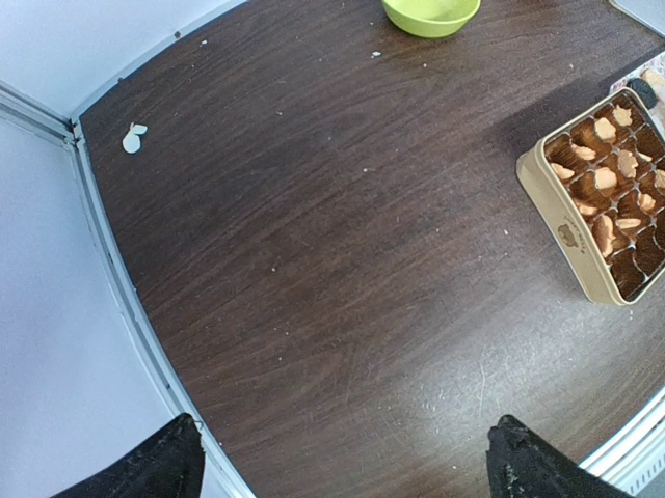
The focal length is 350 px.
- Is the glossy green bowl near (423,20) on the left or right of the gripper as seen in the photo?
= right
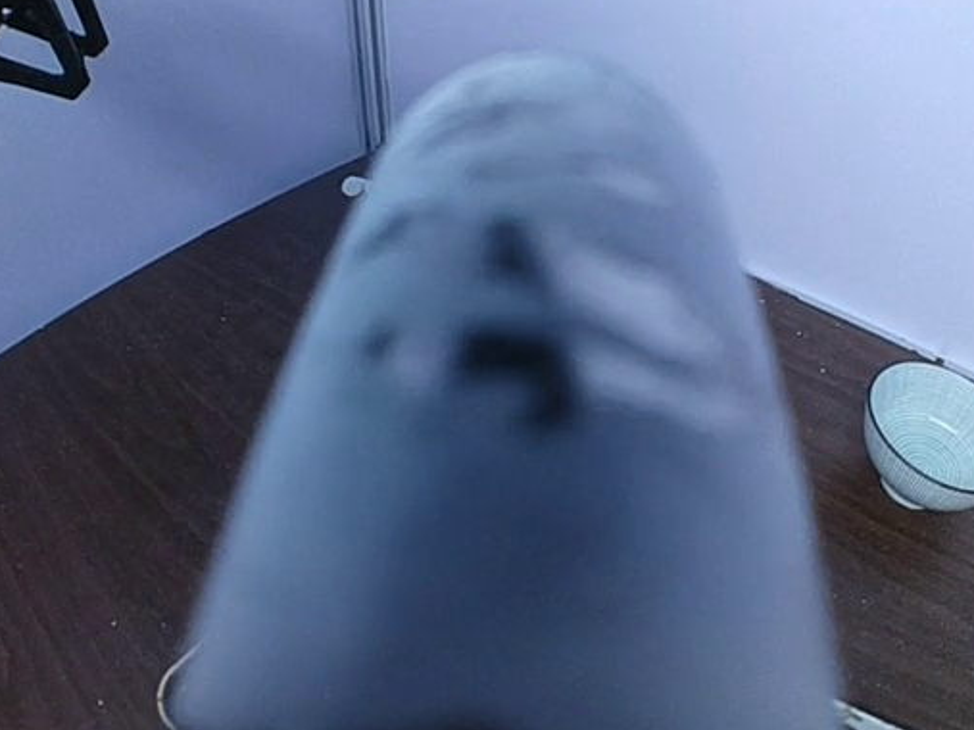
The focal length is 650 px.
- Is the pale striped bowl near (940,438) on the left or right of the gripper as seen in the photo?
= right
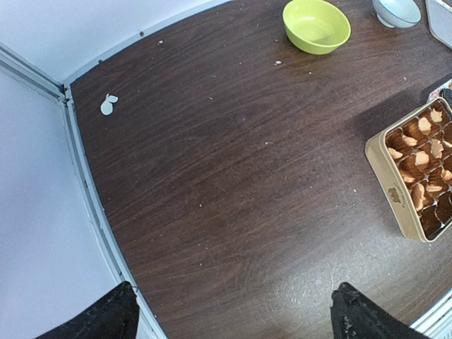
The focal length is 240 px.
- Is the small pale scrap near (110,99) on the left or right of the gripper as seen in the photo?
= left
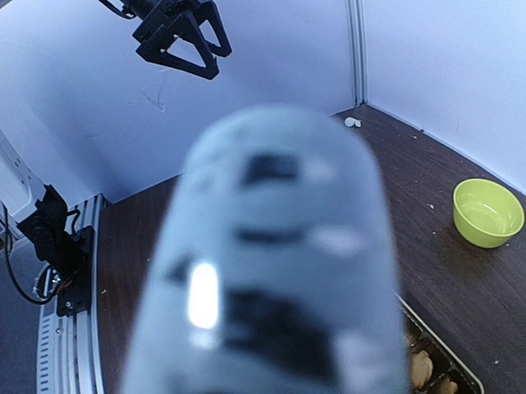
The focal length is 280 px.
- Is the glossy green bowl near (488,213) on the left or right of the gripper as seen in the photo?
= right
